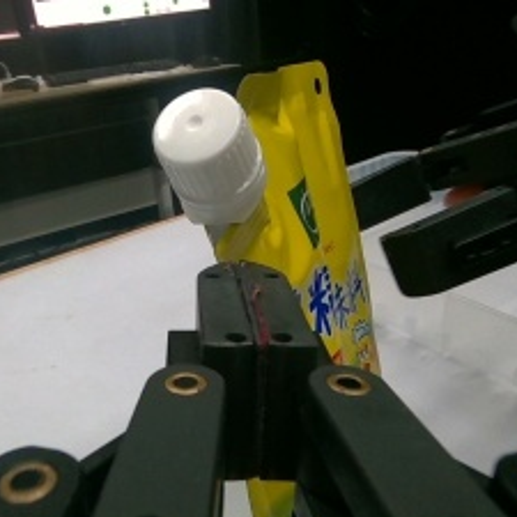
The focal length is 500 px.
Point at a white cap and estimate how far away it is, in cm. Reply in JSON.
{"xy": [207, 145], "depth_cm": 11.8}
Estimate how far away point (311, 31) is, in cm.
147.5
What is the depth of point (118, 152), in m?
1.83
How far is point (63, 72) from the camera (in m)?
1.57
